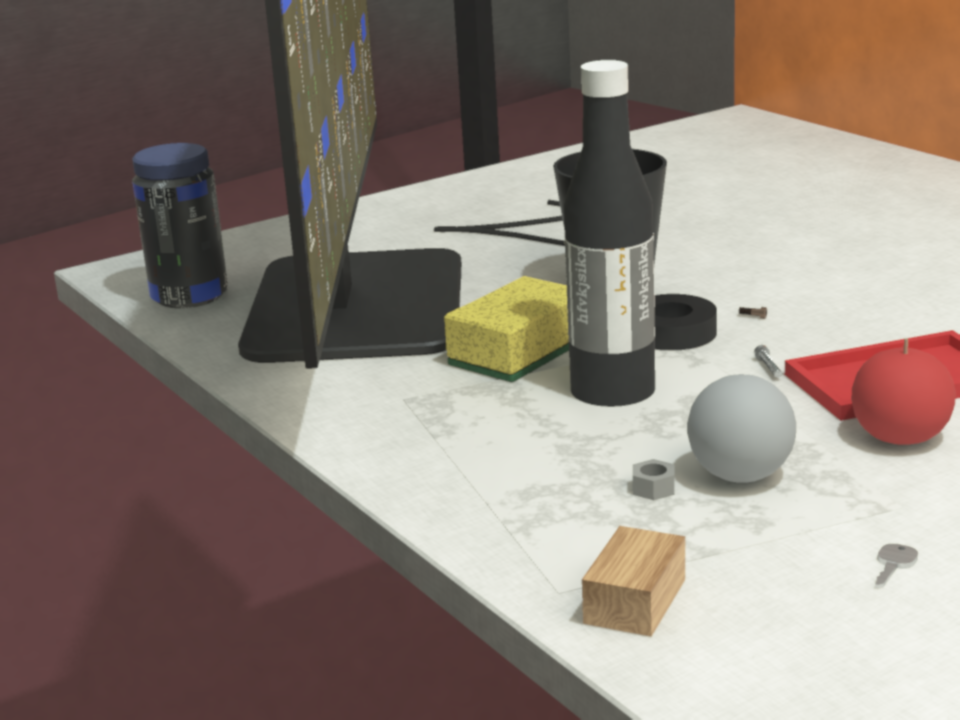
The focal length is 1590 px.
deeper object, the monitor near (323, 207) vs the block near (634, 580): monitor
the point at (471, 293) rearward offset from the key near (894, 560) (m): 0.43
depth to the point at (570, 142) (m): 4.23
